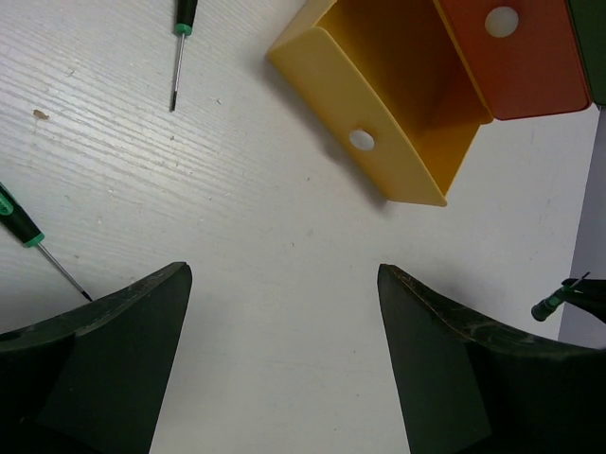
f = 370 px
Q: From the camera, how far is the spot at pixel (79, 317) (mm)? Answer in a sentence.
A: The spot at pixel (79, 317) has a depth from the camera of 89 millimetres.
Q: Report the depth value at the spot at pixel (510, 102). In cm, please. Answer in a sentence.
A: The depth of the spot at pixel (510, 102) is 31.1 centimetres.
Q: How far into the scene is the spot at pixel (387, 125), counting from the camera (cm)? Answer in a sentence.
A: In camera coordinates, the spot at pixel (387, 125) has a depth of 26.9 centimetres.
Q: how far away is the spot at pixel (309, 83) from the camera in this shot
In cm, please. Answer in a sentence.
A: The spot at pixel (309, 83) appears at a camera distance of 27.7 centimetres.
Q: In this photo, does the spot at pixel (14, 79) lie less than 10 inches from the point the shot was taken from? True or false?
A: true
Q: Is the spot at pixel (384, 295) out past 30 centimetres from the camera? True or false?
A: false
